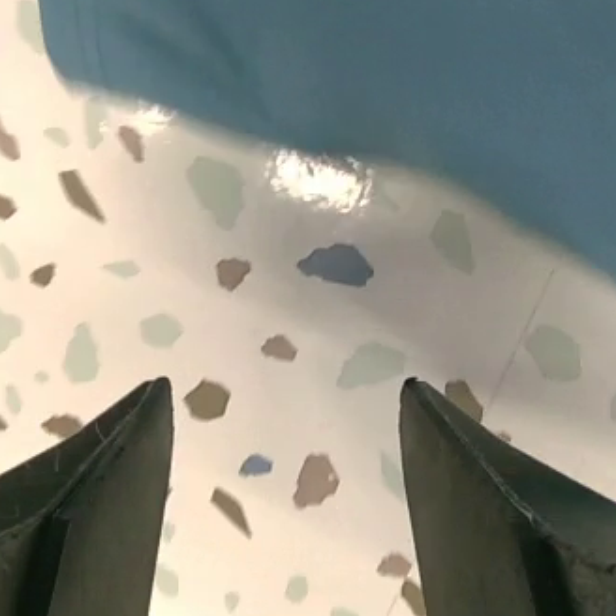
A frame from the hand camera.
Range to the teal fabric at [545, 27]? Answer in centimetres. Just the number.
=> 15
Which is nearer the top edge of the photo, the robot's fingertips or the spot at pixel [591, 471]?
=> the robot's fingertips
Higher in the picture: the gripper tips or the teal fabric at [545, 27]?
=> the teal fabric at [545, 27]
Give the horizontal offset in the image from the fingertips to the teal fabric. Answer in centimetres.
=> 5 right
